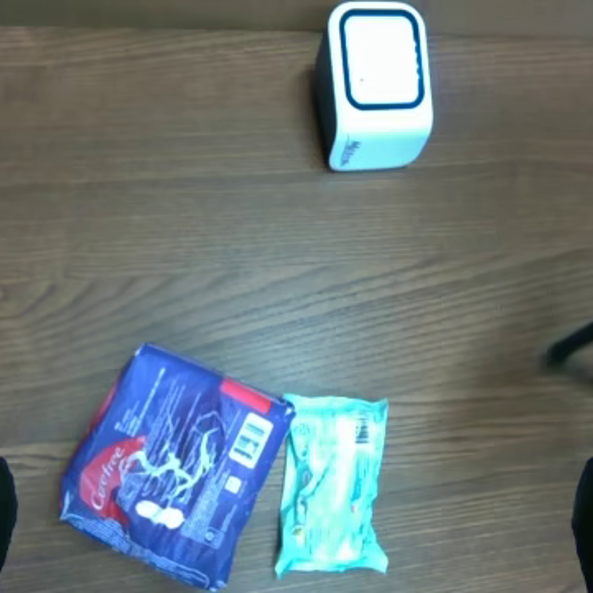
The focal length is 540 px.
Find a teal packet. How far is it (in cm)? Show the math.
Pixel: (328, 542)
Edges: (283, 485), (375, 491)
Span in the image = √((375 - 283)² + (491 - 485)²) = 92 px
Actual span ≈ 6.8 cm
Distance from the camera = focal length · actual span / span in the image = 540 · 6.8 / 92 = 39.9 cm
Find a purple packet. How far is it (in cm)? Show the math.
Pixel: (172, 462)
Edges: (134, 555), (212, 370)
Span in the image = √((212 - 134)² + (555 - 370)²) = 201 px
Actual span ≈ 12.4 cm
Distance from the camera = focal length · actual span / span in the image = 540 · 12.4 / 201 = 33.3 cm
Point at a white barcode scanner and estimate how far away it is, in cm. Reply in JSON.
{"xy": [373, 63], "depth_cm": 44.9}
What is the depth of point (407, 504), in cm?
42.1
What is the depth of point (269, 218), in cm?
47.4
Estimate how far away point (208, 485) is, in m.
0.342
